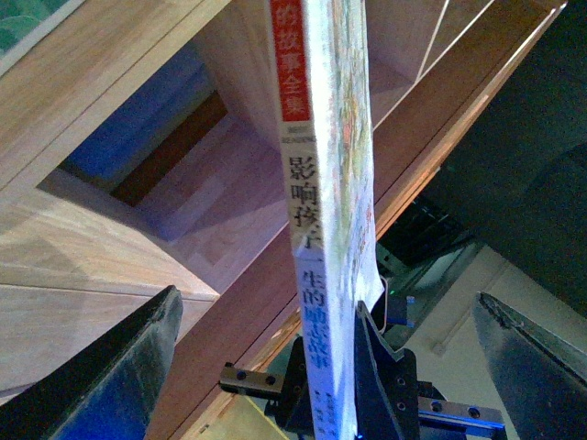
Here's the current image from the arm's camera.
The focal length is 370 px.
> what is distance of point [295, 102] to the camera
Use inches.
3.0in
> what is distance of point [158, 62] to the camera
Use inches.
9.1in
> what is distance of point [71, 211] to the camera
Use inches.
18.1in
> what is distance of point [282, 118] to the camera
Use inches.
3.0in
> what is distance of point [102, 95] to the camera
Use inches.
8.6in
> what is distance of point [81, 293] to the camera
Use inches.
13.5in
